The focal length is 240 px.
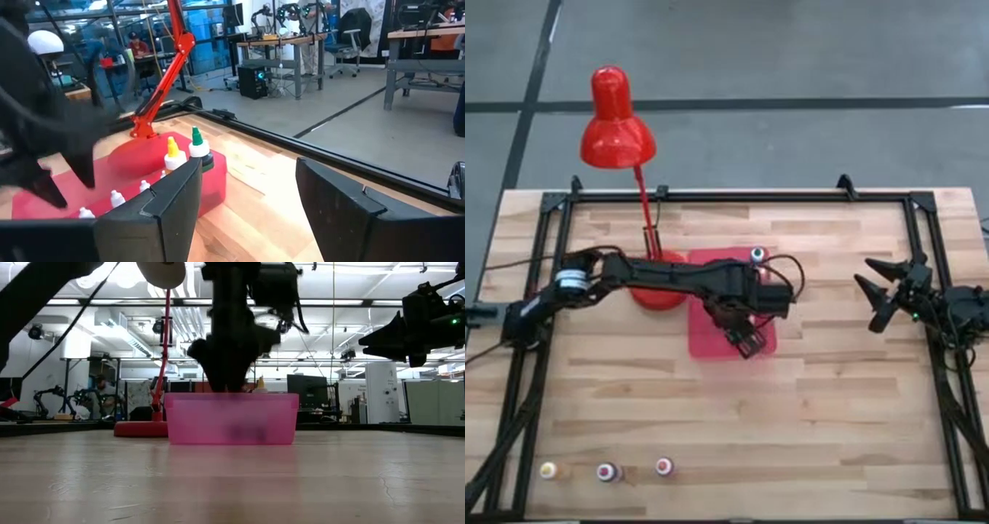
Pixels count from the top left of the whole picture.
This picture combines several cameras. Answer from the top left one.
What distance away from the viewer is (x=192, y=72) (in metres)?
4.42

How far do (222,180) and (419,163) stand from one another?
187.8 cm

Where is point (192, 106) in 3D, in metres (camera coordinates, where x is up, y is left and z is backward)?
(0.084, 0.132, -0.797)

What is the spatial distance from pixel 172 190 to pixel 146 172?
1.357 feet

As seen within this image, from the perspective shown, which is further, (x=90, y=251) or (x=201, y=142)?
(x=201, y=142)

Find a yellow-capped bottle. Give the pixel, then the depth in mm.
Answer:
[172,150], 300 mm

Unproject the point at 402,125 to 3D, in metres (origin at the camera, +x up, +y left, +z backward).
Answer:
(0.057, -1.610, -2.206)

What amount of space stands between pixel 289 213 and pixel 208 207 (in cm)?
11.2

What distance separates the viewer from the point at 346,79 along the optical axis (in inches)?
153.48

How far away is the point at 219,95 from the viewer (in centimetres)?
401.6

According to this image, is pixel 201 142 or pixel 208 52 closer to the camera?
pixel 201 142

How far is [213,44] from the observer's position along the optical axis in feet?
14.43

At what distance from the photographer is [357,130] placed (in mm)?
2230

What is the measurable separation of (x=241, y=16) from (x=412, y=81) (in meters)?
2.39

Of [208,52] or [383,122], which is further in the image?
[208,52]

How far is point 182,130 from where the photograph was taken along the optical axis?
2.110 ft

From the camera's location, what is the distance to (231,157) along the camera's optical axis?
1.567 ft

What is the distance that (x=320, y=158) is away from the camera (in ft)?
1.40
